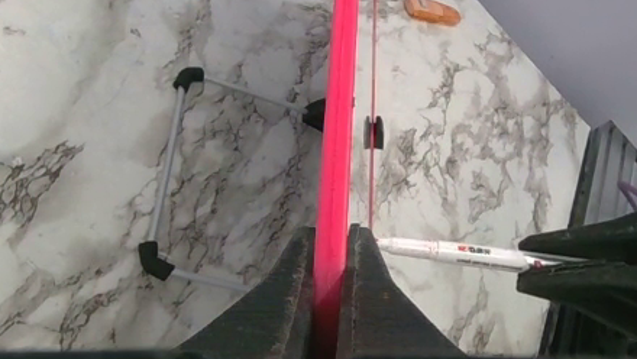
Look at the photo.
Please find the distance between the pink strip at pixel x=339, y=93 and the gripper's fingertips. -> About 3.7 cm
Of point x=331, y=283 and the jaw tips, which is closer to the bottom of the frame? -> Point x=331, y=283
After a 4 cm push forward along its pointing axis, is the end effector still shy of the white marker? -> Yes
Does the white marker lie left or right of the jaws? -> Right
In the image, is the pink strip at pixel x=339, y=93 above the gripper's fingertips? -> Yes
